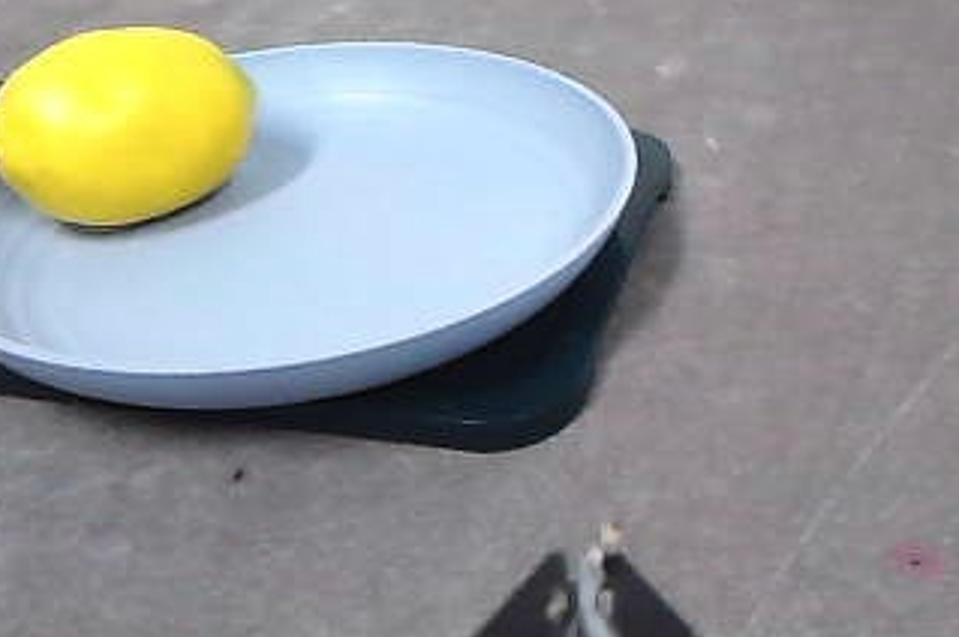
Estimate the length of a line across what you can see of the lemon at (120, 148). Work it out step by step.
Actual size ≈ 5.8 cm
Edges: (120, 28), (120, 223)
Size in the image = 223 - 28 = 195 px
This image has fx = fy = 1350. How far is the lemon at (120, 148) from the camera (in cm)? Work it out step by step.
Depth = focal length × actual size / size in the image = 1350 × 5.8 / 195 = 40.2 cm
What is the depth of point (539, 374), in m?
0.344
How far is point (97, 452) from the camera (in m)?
0.338
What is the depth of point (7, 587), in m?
0.299
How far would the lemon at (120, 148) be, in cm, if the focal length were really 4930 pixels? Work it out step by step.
Depth = focal length × actual size / size in the image = 4930 × 5.8 / 195 = 146.6 cm
